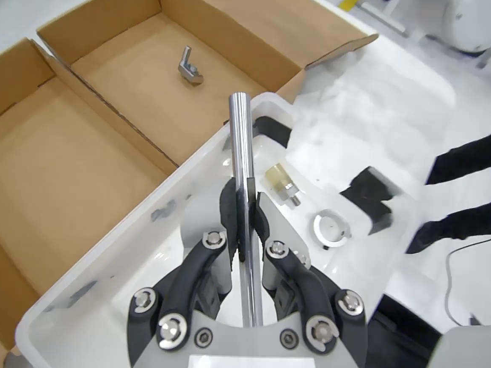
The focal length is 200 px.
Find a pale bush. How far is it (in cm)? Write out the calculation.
Location: (283, 182)
Endpoints: (270, 168), (297, 205)
Span in the image = √((297 - 270)² + (205 - 168)²) = 46 px
Actual span ≈ 6.1 cm
Distance from the camera = focal length × actual span / span in the image = 200 × 6.1 / 46 = 26.5 cm
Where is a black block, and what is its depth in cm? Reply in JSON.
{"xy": [372, 207], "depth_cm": 22.2}
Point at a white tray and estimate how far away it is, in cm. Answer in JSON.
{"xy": [109, 240], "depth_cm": 15.5}
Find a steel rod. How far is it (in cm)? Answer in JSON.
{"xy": [241, 146], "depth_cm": 12.4}
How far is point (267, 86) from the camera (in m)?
0.326
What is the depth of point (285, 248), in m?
0.089
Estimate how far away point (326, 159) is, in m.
0.304
